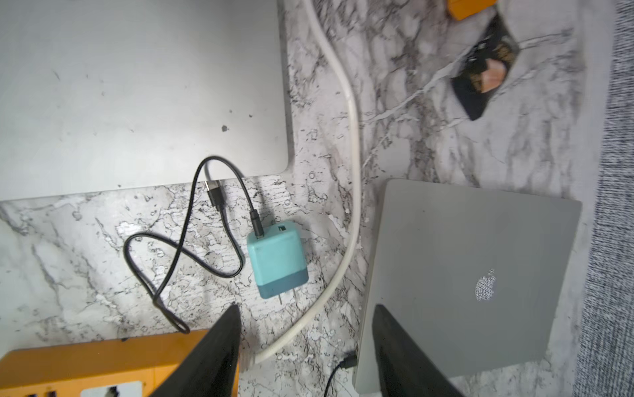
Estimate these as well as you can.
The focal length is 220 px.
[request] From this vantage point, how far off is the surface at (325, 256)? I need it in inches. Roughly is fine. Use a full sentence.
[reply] The range from the camera to the surface at (325, 256) is 9 inches.
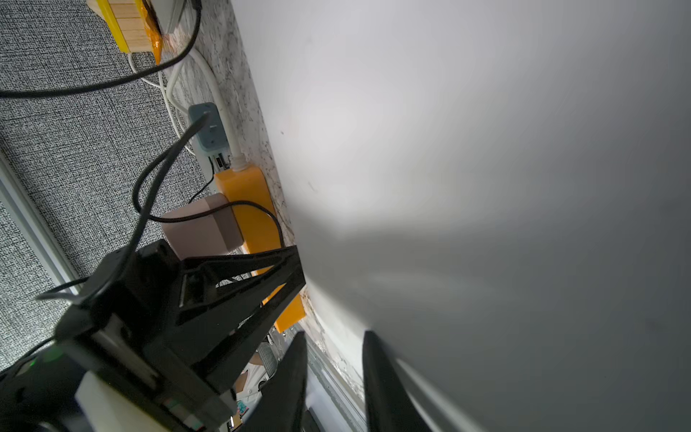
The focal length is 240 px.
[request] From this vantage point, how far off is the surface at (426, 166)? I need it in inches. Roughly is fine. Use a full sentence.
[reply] The range from the camera to the surface at (426, 166) is 2 inches.
